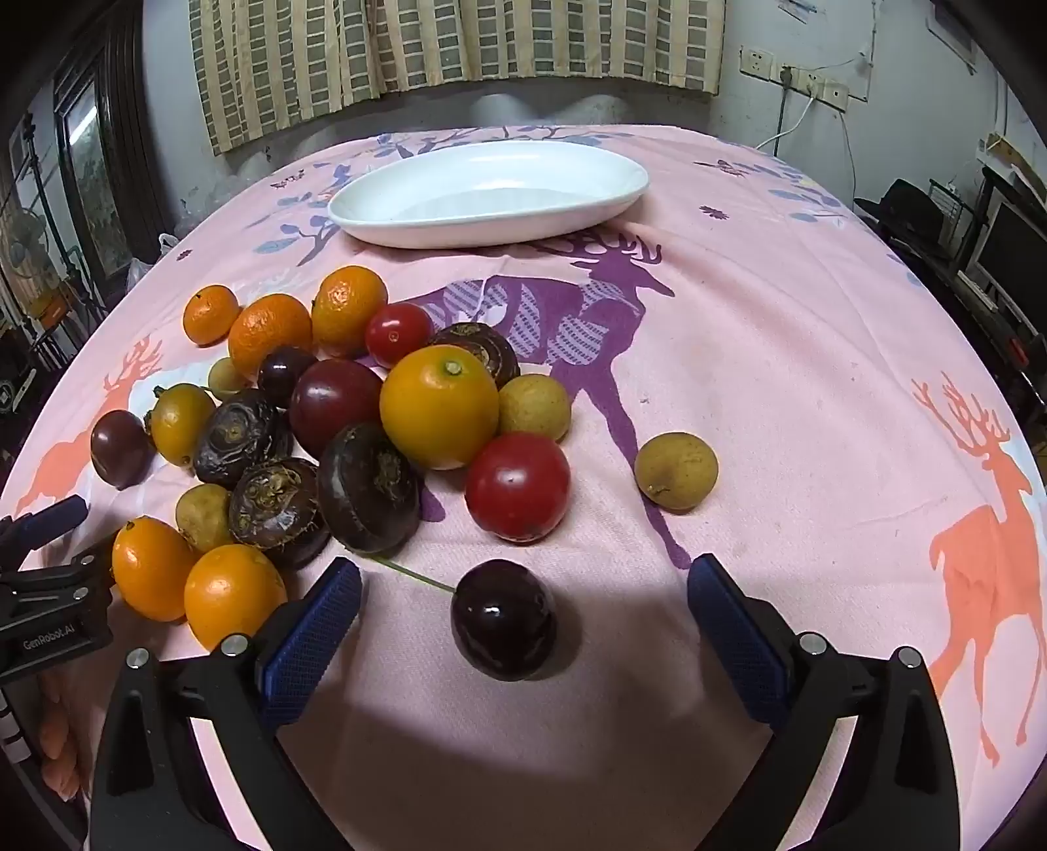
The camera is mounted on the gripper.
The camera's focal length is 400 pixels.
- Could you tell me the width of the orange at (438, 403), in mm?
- 34 mm.
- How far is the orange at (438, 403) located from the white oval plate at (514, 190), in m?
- 0.292 m.
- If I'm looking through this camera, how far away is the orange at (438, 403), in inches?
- 4.1 in.
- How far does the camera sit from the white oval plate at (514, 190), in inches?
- 11.9 in.
